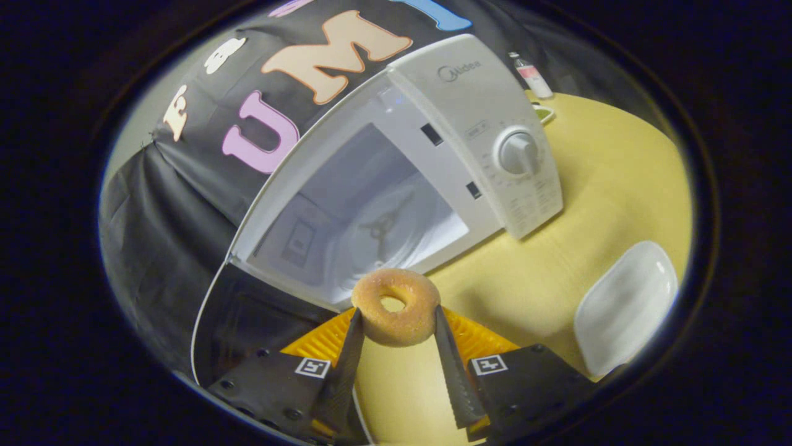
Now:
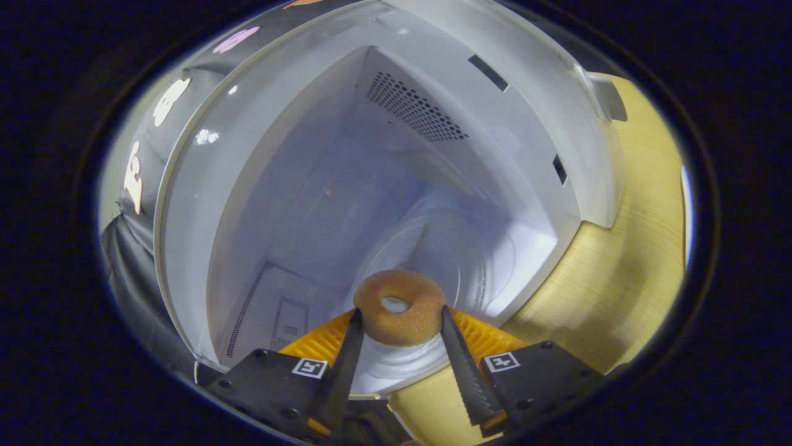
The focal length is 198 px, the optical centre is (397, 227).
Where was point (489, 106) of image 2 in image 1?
[425, 153]
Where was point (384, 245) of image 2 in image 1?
[382, 197]
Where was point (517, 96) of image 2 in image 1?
[449, 147]
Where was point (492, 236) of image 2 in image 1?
[441, 212]
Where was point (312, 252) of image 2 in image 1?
[331, 191]
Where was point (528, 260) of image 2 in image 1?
[449, 233]
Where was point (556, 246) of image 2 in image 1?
[469, 232]
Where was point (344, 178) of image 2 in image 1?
[368, 144]
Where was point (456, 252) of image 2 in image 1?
[418, 215]
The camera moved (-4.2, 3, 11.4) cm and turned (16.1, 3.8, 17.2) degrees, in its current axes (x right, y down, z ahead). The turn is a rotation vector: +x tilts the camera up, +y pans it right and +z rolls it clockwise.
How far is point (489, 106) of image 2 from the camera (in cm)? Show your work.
In image 1: (425, 153)
Lens distortion: too large to triangulate
Depth by eye ≈ 6.4 cm
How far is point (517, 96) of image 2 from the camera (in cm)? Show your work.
In image 1: (449, 147)
Lens distortion: too large to triangulate
Depth by eye ≈ 6.2 cm
